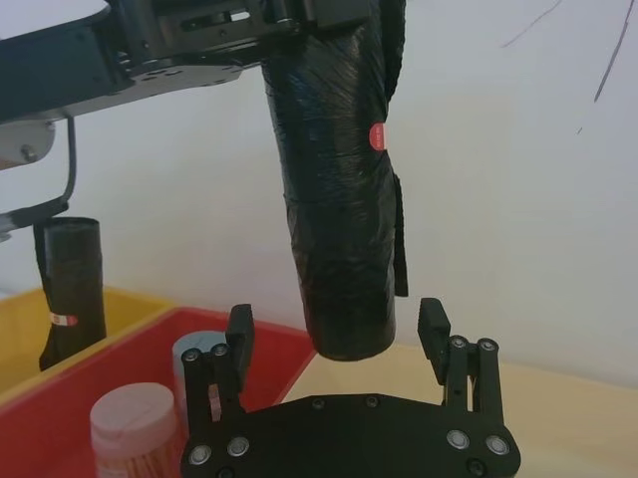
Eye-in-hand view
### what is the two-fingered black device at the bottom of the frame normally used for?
It's a gripper, used for grasping and holding objects.

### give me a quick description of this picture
A wrist camera view past a black gripper shows a black-wrapped cylinder on a robot arm overhead, red and yellow bins with lidded containers at left, and a light tabletop against a white wall.

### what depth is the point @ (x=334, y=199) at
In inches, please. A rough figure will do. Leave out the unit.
6

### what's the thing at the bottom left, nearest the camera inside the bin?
a container with a pinkish-white lid

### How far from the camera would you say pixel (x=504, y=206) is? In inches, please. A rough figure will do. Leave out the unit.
13

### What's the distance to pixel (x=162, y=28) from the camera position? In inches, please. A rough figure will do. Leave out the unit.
5

